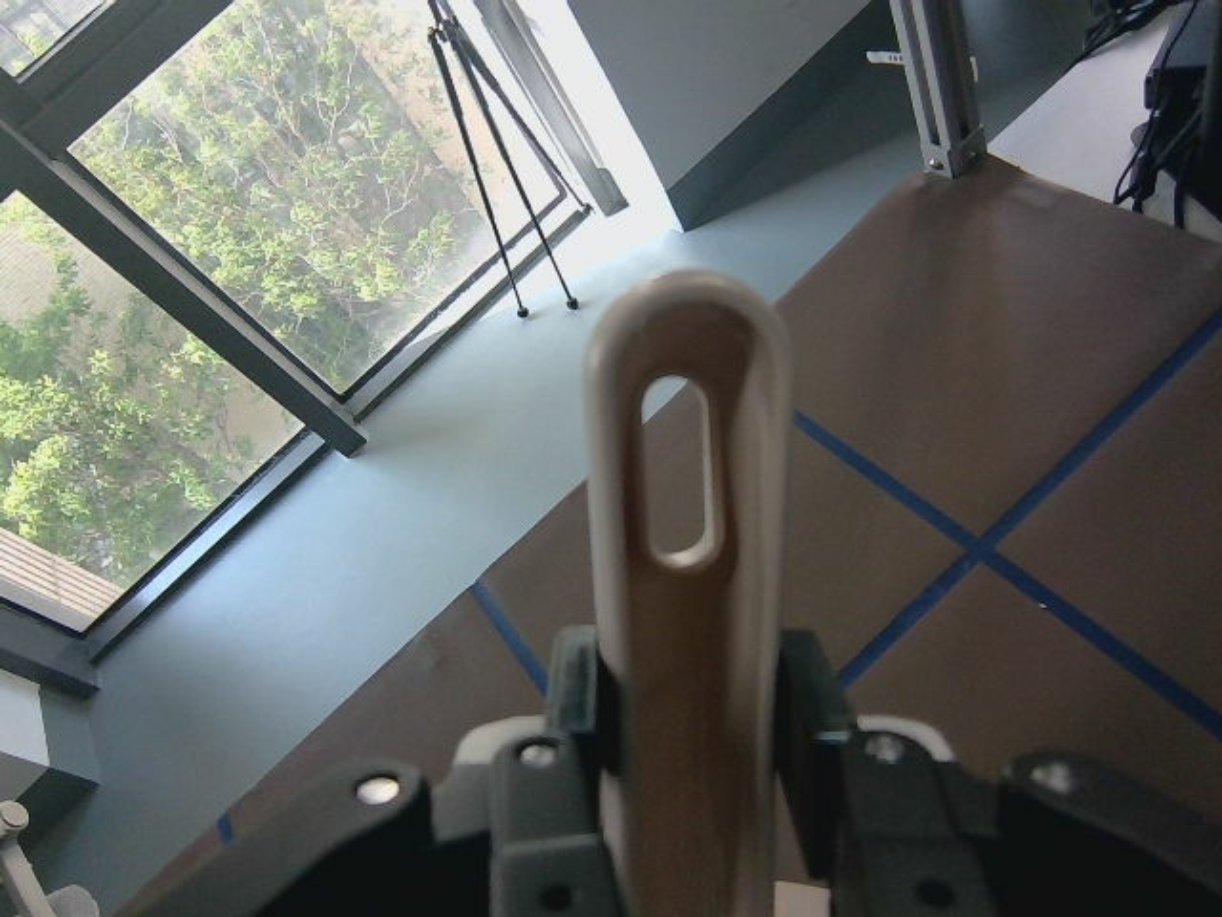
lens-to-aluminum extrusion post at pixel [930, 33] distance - 55.6 centimetres.
